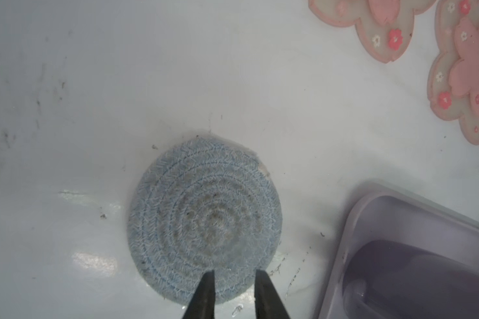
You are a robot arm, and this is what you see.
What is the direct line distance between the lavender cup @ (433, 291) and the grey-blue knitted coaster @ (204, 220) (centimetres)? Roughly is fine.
15
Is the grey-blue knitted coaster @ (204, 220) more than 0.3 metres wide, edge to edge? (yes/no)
No
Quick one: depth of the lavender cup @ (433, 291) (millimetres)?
137
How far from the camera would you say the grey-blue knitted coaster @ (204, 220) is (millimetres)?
151
